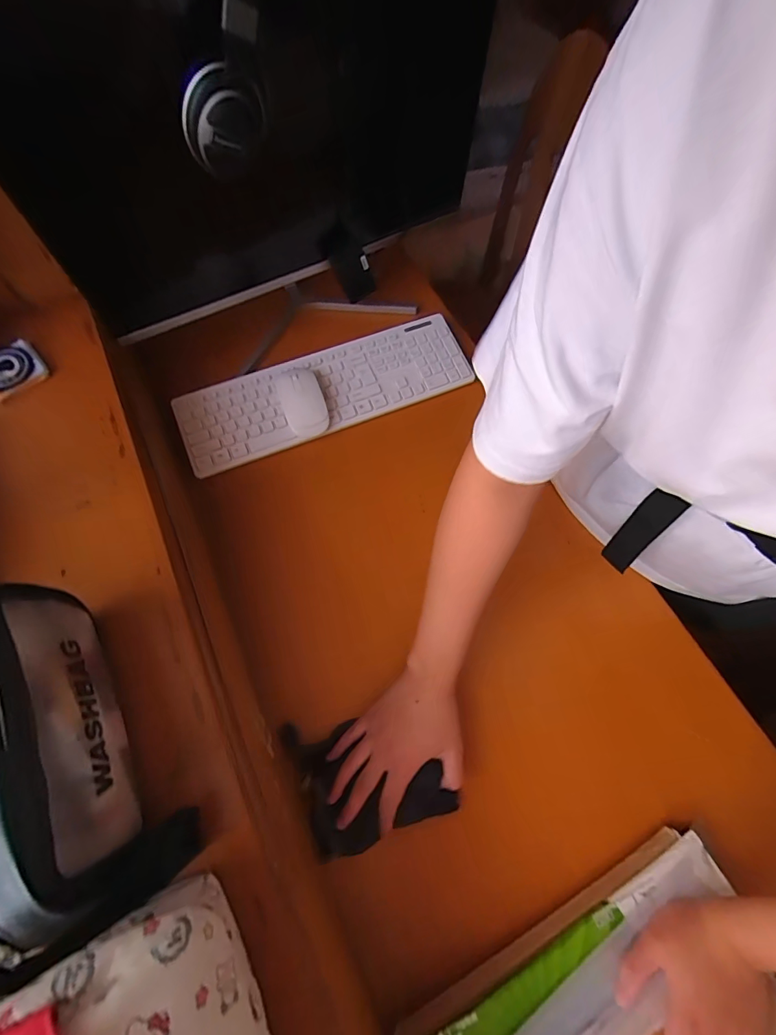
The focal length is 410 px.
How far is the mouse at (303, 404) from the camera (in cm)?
59.1
